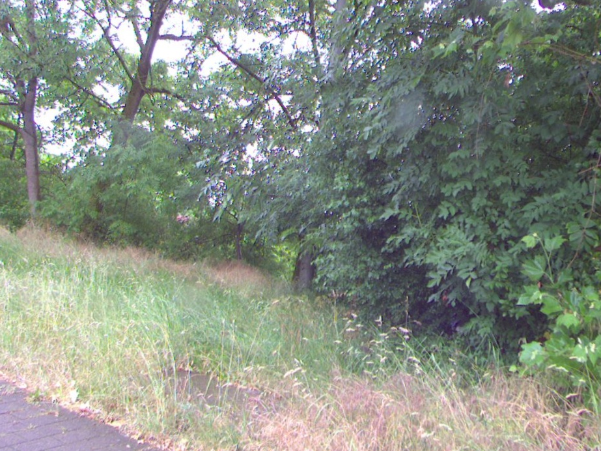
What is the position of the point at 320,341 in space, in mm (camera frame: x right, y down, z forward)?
(185, 1034, 5909)

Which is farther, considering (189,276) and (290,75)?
(189,276)

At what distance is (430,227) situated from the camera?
15.6 feet

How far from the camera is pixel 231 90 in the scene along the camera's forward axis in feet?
41.9

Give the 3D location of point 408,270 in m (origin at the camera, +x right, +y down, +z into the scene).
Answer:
(0.99, 0.40, 5.81)

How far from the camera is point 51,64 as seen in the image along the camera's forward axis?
41.2ft

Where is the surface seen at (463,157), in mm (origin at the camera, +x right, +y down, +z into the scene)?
(1108, -446, 4332)

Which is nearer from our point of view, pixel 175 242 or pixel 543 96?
pixel 543 96

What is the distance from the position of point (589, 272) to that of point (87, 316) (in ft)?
14.3

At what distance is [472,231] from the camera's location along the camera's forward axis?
4456 millimetres

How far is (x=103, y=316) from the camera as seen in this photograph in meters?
6.70

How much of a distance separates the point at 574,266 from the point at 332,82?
2220 mm

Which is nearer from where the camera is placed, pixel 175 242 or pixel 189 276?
pixel 189 276

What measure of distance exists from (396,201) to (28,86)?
1267 cm

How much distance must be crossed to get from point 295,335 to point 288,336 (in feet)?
0.23

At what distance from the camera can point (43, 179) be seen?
18.3 meters

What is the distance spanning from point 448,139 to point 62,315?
396cm

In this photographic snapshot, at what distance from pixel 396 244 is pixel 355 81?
1.36 meters

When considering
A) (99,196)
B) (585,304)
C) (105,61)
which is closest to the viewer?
(585,304)

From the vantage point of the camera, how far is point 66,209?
1560 centimetres

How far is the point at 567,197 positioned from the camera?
13.4ft

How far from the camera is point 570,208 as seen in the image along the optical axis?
162 inches

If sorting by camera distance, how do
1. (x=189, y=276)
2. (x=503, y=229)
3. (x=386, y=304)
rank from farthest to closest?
1. (x=189, y=276)
2. (x=386, y=304)
3. (x=503, y=229)
